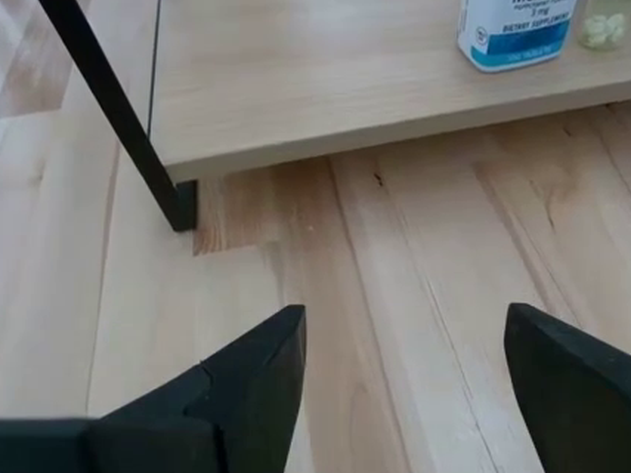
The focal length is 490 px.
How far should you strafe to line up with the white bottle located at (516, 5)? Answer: About 55 mm right, I think.
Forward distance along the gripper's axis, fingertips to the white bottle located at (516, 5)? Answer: Roughly 146 mm.
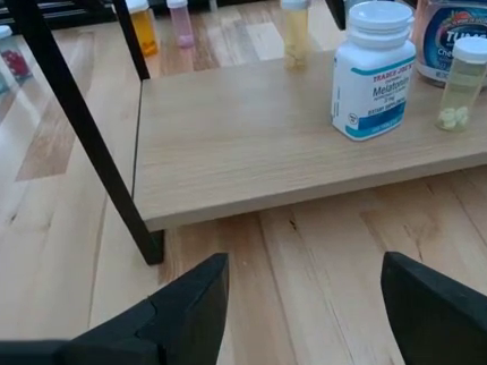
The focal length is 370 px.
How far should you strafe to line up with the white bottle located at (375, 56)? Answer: About 52 mm right, I think.
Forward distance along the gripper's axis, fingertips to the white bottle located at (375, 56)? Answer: Roughly 154 mm.
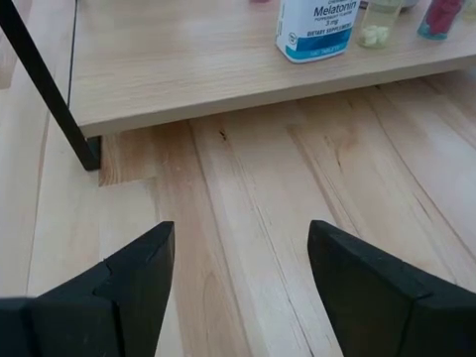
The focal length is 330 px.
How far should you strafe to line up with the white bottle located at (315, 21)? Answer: About 55 mm right, I think.
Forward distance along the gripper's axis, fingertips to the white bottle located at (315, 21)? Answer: Roughly 145 mm.
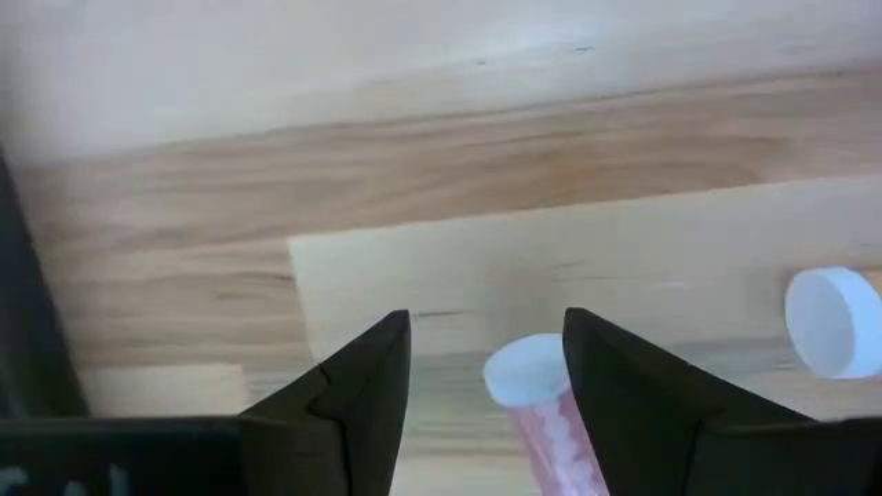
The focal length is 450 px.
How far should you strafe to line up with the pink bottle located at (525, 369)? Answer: About 15 mm right, I think.
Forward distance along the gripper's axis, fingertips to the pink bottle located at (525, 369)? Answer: Roughly 22 mm.
